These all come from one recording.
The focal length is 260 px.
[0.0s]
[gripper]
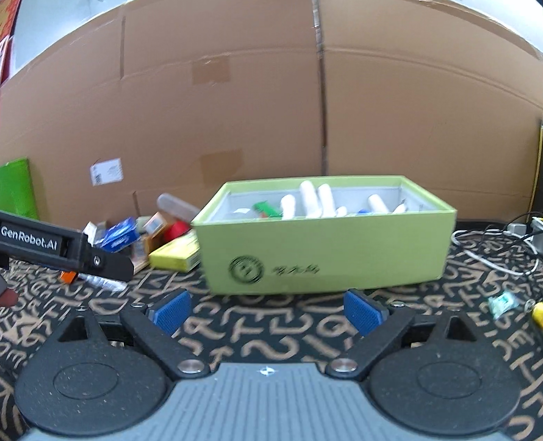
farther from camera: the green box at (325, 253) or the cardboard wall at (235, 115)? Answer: The cardboard wall.
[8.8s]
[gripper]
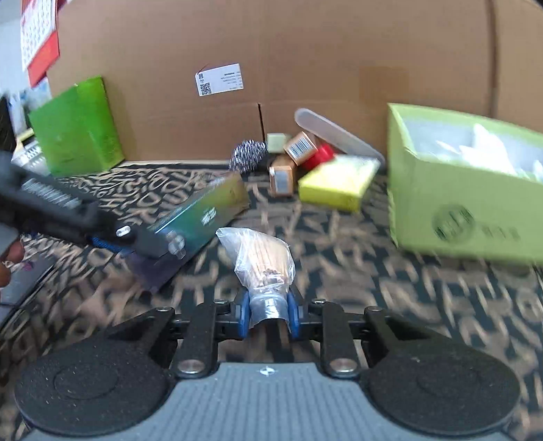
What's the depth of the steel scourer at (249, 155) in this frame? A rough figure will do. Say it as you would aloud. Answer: Thirty-five centimetres.
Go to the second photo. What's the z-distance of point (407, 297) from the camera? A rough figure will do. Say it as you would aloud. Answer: Sixteen centimetres.
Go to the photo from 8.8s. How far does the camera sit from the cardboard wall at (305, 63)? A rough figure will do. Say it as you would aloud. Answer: Twenty-nine centimetres.
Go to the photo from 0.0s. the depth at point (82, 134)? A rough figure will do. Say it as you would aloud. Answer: Thirty-nine centimetres.
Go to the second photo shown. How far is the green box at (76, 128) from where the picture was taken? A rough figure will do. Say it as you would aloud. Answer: Forty-one centimetres.
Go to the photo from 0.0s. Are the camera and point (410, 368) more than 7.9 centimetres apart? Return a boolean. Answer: False
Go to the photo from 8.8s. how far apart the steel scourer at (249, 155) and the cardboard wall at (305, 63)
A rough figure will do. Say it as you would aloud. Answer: Fifteen centimetres.
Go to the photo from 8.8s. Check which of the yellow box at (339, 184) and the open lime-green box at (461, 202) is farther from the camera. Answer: The yellow box.
